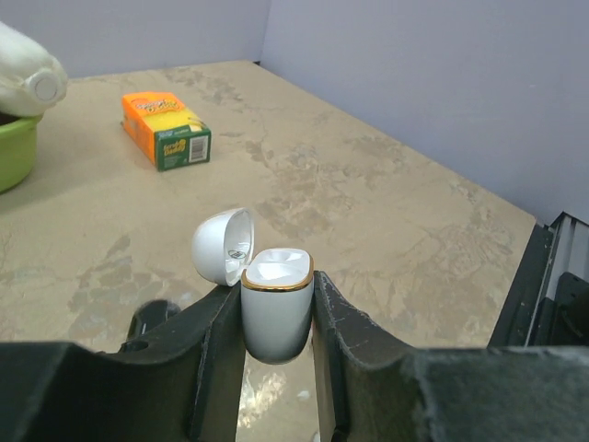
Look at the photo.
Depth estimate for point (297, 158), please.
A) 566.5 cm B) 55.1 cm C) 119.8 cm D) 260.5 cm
B)
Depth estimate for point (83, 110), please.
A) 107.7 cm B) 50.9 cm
B)
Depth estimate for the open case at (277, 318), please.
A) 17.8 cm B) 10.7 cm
B)
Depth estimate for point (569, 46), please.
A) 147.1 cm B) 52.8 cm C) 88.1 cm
B)
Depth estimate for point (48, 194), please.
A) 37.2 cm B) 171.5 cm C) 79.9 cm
A)
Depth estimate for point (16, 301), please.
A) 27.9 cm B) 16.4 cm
A)
